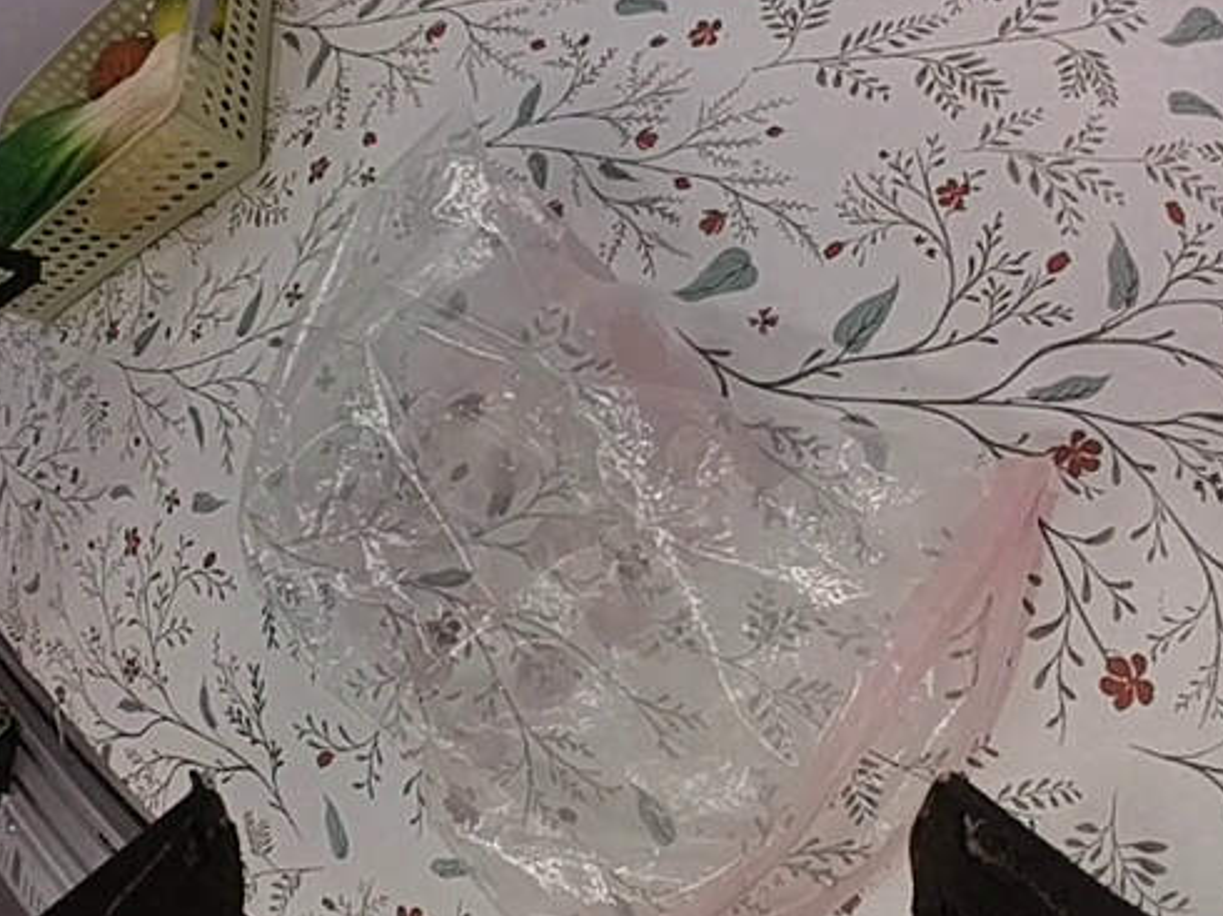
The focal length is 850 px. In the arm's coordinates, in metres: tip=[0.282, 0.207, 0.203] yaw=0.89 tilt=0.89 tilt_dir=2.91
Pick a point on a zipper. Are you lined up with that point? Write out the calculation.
Zipper: pixel (894, 695)
Going straight down, the gripper lands at: (857, 726)
Offset right in the picture ≈ 0.013 m
Offset up in the picture ≈ 0.009 m
Picture right, in the arm's axes = (cos(yaw), sin(yaw)) = (cos(0.89), sin(0.89)) = (0.629, 0.777)
Picture up, in the arm's axes = (-sin(yaw), cos(yaw)) = (-0.777, 0.629)
Move = offset right × picture right + offset up × picture up = 0.013 × (0.629, 0.777) + 0.009 × (-0.777, 0.629) = (0.001, 0.016) m
Target = tip + move = (0.282, 0.207) + (0.001, 0.016) = (0.283, 0.223) m
Distance to move = √(0.001² + 0.016²) = 0.016 m
Lined up (within 0.02 m)? 0.016 < 0.02, so yes
